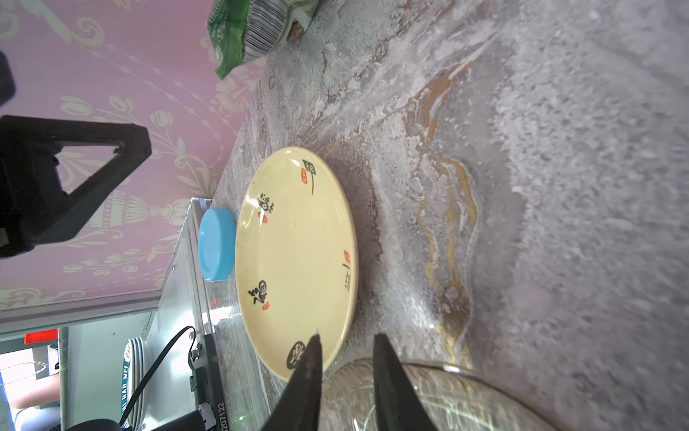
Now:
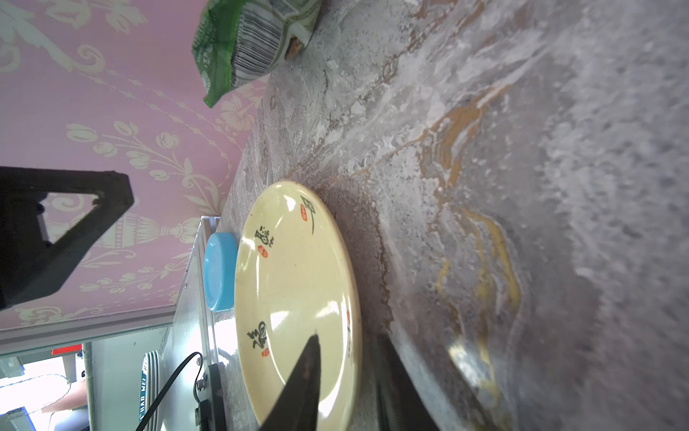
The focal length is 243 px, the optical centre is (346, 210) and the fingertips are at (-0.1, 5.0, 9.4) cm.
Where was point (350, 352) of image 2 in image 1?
[347, 283]
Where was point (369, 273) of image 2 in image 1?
[362, 220]
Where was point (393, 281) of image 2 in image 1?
[382, 222]
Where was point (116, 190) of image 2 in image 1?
[136, 140]
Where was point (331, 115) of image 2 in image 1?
[329, 91]
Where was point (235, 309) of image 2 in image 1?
[236, 273]
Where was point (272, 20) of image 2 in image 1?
[278, 4]
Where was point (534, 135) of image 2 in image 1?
[487, 97]
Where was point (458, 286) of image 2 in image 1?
[433, 215]
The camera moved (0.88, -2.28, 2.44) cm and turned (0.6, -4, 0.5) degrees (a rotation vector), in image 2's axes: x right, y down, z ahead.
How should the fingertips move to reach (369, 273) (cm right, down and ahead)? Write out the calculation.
Same point in image 1: (362, 220)
Lens distortion: small
With the camera's turn undone = (362, 220) rotated by (-0.6, 4, -0.5) degrees = (379, 222)
Parallax in y = 222 - 273 = -51 px
Pixels from centre = 222 - 210 = 12 px
Depth = (focal length × move down - pixels from centre × move ahead) / parallax = (243 × (-2.28) - 12 × 2.44) / (-51) = (-554.04 - 29.28) / (-51) = -583.32 / (-51) = 11.4 cm
Right of the camera ≈ 1.1 cm
Down from the camera ≈ 2.8 cm
Offset = (right, down, depth) - fingertips = (1.1, 2.8, 11.4) - (-0.1, 5.0, 9.4) = (1.2, -2.2, 2.0) cm
If I closed now, would that point be between the fingertips? no
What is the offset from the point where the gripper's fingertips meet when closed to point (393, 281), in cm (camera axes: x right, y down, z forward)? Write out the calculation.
Same point in image 1: (382, 222)
Lens distortion: small
With the camera's turn undone = (382, 222) rotated by (-0.6, 4, -0.5) degrees = (400, 224)
Parallax in y = 224 - 281 = -57 px
Pixels from centre = 224 - 210 = 14 px
Depth = (focal length × move down - pixels from centre × move ahead) / parallax = (243 × (-2.28) - 14 × 2.44) / (-57) = (-554.04 - 34.16) / (-57) = -588.2 / (-57) = 10.3 cm
Right of the camera ≈ 2.0 cm
Down from the camera ≈ 2.8 cm
Offset = (right, down, depth) - fingertips = (2.0, 2.8, 10.3) - (-0.1, 5.0, 9.4) = (2.1, -2.2, 0.9) cm
If I closed now, would that point be between the fingertips? no
